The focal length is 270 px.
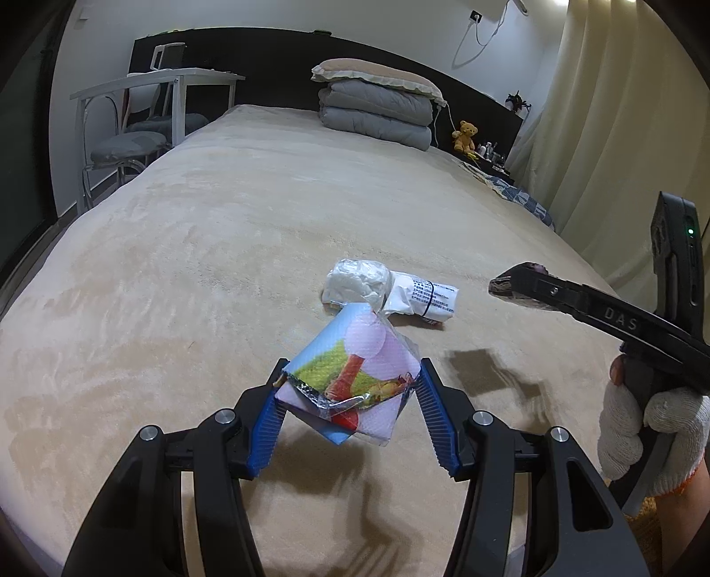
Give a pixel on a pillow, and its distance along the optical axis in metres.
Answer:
(377,107), 1.142 metres

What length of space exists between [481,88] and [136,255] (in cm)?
238.0

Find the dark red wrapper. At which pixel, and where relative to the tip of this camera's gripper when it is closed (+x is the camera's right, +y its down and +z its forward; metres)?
[502, 289], offset (0.113, -0.041, 0.061)

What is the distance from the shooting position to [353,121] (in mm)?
1181

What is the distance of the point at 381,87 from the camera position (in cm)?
110.2

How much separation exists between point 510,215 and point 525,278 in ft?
2.68

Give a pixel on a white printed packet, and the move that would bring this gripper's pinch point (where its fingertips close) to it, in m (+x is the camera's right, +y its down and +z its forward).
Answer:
(424, 300), offset (0.065, -0.032, 0.124)

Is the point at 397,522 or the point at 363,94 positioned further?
the point at 363,94

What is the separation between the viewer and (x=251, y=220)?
0.30m

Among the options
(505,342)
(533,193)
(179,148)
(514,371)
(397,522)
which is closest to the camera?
(397,522)

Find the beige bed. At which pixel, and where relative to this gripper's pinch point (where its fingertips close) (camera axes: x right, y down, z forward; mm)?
[222,231], offset (-145, -106, 137)

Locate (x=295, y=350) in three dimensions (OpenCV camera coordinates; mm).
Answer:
(-47, 41, 204)

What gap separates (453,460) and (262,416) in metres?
0.06

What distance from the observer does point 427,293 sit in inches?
10.06

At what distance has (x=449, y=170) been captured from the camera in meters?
1.07

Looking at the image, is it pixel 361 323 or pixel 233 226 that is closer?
pixel 361 323

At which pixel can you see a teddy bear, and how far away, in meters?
[466,136], 1.685 meters

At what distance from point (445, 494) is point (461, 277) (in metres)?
0.27

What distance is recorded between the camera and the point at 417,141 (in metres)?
1.28

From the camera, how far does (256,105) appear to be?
129.8cm

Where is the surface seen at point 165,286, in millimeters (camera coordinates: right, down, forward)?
(-171, -10, 203)

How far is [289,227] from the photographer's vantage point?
12.21 inches

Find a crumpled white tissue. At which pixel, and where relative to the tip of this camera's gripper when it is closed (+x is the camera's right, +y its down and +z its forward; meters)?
[357, 284], offset (0.001, -0.045, 0.102)
